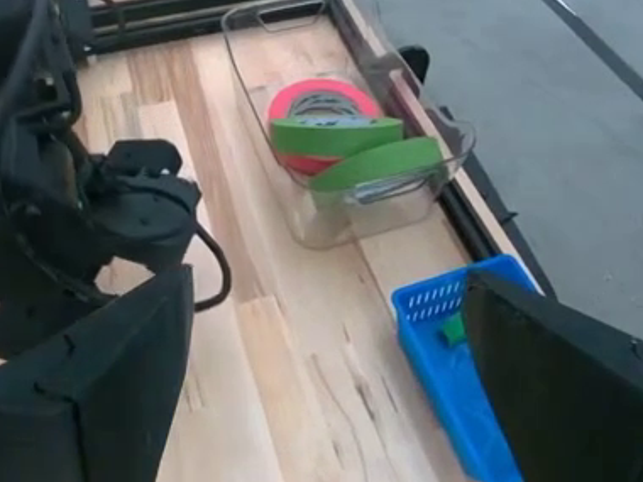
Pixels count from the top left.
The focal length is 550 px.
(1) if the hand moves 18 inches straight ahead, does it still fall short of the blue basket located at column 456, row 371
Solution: no
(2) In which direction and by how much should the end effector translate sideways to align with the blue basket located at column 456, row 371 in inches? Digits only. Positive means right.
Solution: +5.3
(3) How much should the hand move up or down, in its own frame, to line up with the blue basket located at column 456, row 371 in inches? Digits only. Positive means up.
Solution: -9.4
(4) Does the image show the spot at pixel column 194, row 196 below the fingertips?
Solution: no
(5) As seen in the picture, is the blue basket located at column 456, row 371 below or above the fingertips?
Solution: below
